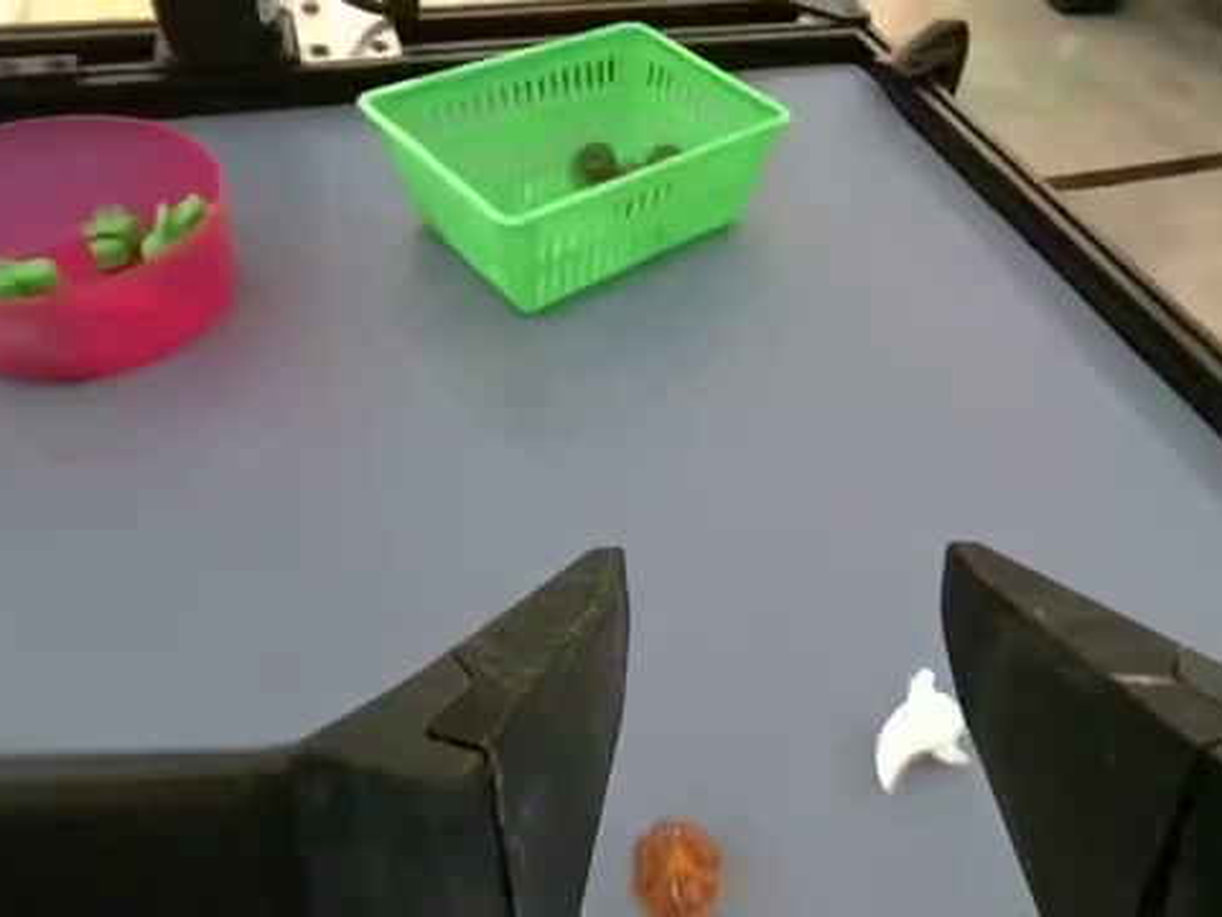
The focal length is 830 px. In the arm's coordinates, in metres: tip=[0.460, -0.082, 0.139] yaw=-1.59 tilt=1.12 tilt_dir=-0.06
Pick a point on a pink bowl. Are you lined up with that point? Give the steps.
Pink bowl: at (3, 189)
Where the gripper would land if lowered vertically: (700, 895)
Offset right in the image ≈ -0.284 m
Offset up in the image ≈ 0.238 m
Image right, in the arm's axes = (cos(yaw), sin(yaw)) = (cos(-1.59), sin(-1.59)) = (-0.019, -1.000)
Image up, in the arm's axes = (-sin(yaw), cos(yaw)) = (1.000, -0.019)
Move = offset right × image right + offset up × image up = -0.284 × (-0.019, -1.000) + 0.238 × (1.000, -0.019) = (0.243, 0.279) m
New position = tip + move = (0.460, -0.082) + (0.243, 0.279) = (0.703, 0.197) m
Distance to move = √(0.243² + 0.279²) = 0.370 m
Lined up (within 0.02 m)? 0.370 ≥ 0.02, so no
